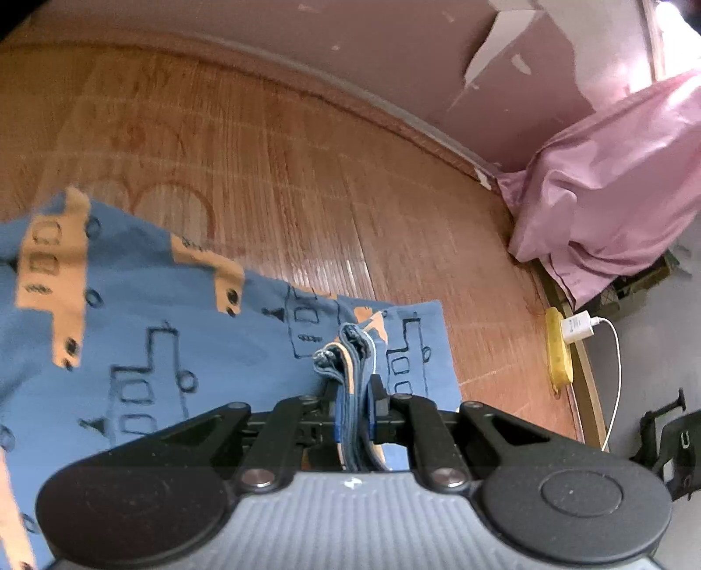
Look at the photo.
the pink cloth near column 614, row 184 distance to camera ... 0.48m
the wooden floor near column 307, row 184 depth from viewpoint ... 0.25m
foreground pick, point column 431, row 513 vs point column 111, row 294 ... point column 431, row 513
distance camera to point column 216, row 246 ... 0.18m
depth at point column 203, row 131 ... 0.20m
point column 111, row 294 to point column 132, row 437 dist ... 0.07m
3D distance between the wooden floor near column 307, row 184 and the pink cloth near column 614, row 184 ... 0.62m
